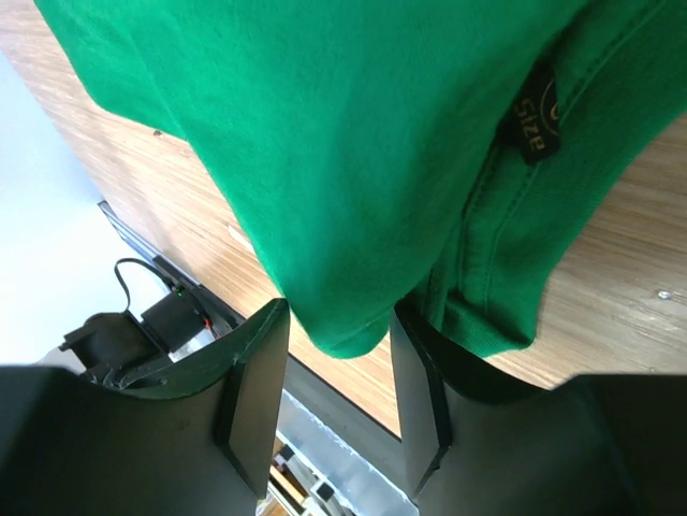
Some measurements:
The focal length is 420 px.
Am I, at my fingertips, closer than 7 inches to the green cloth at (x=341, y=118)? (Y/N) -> Y
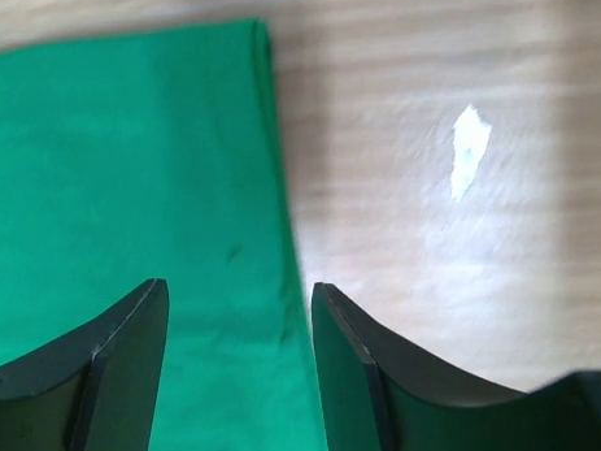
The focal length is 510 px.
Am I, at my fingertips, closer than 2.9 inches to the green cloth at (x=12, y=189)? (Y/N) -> N
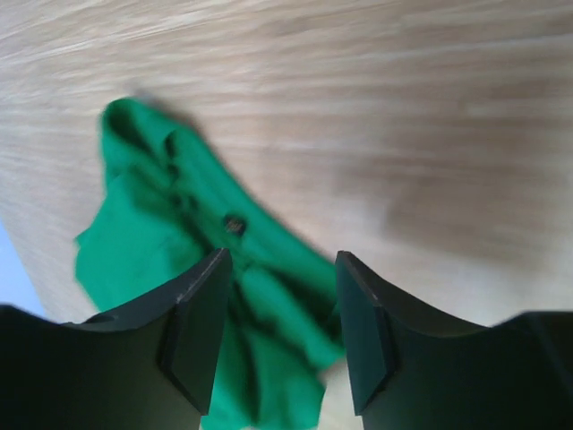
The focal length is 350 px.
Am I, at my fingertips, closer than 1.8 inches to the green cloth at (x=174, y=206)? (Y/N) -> N
